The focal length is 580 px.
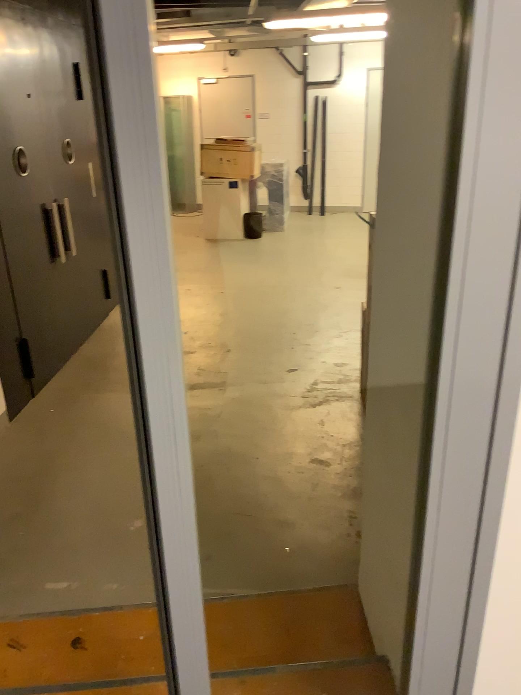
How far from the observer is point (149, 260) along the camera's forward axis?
2.59 ft

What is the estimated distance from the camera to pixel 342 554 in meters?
2.57

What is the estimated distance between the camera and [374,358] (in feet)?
5.18

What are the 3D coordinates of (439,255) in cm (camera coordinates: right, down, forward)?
(27, -13, 87)

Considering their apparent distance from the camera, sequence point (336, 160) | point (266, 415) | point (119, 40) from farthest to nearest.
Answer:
1. point (266, 415)
2. point (336, 160)
3. point (119, 40)

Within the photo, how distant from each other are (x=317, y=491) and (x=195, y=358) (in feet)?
4.37

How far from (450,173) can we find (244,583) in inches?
78.7

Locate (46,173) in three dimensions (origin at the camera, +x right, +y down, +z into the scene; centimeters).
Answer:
(-153, -120, 416)

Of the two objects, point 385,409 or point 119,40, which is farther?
point 385,409

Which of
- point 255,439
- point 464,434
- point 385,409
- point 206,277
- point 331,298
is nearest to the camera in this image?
point 464,434

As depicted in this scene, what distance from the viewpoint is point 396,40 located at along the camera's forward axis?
4.14ft

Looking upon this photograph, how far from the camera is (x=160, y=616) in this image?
41.4 inches

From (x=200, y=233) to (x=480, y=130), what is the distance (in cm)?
116

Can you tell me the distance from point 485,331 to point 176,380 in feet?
1.52

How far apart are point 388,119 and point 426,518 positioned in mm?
909

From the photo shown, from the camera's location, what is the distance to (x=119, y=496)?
9.75 ft

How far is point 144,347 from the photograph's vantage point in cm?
84

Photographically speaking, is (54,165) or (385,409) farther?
(54,165)

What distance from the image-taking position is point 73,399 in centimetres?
398

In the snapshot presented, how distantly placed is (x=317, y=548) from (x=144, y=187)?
7.19 feet

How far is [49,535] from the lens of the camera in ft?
8.87

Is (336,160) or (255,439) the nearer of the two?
(336,160)

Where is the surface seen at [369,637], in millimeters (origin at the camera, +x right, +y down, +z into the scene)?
(368, 1000, 1938)
